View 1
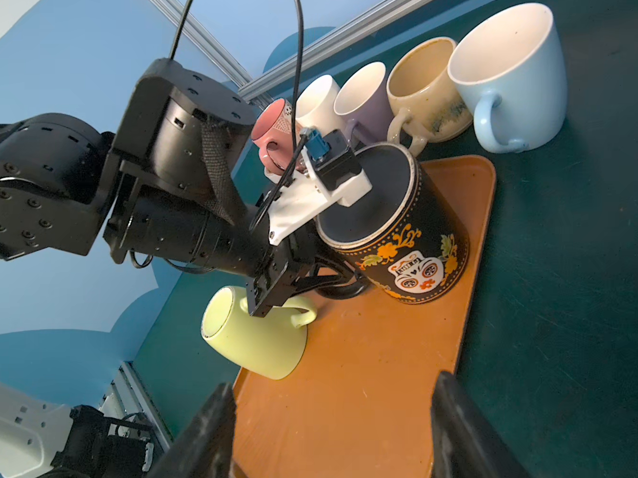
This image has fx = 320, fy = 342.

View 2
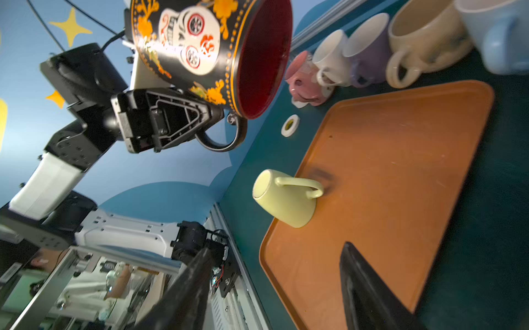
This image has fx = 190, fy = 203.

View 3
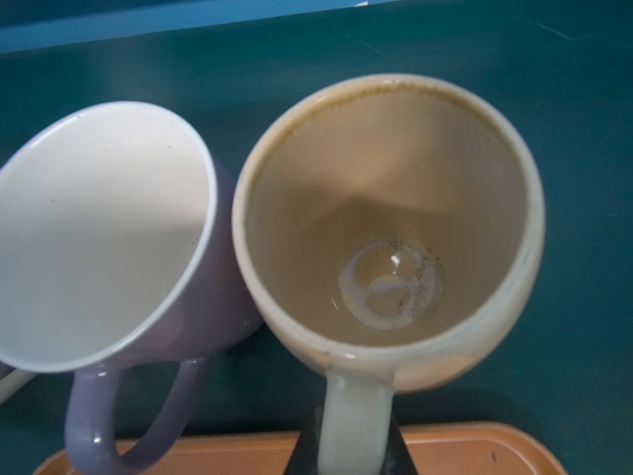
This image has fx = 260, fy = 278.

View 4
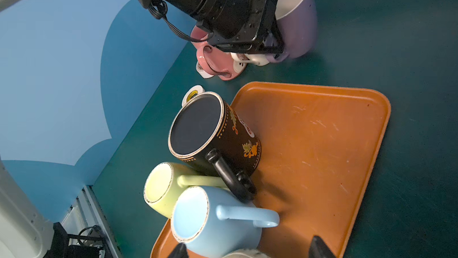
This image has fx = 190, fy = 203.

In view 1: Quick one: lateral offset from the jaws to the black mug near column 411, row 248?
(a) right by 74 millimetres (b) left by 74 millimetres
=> (a) right by 74 millimetres
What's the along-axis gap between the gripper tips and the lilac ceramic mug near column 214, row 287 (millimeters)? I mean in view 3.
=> 13 millimetres
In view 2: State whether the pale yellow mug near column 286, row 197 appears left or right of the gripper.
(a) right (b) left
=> (a) right
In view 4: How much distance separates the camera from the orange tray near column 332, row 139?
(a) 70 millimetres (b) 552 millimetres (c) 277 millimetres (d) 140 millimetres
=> (c) 277 millimetres
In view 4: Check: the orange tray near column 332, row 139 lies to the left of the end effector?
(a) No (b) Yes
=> (a) No
